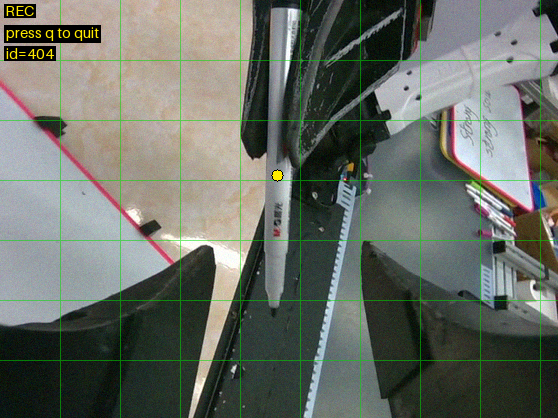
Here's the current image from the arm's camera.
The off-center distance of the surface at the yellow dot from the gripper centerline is 0.3 centimetres left.
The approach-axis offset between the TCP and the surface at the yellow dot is 1.0 centimetres.
